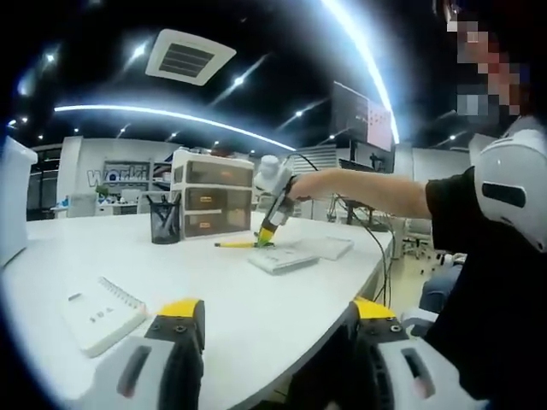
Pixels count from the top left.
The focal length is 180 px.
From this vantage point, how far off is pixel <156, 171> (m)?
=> 4.189
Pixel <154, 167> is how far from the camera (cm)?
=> 412.7
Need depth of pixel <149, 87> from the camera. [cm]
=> 189.9
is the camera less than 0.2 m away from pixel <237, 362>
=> yes
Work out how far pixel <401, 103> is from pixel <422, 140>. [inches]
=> 71.6
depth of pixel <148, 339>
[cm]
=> 4.7
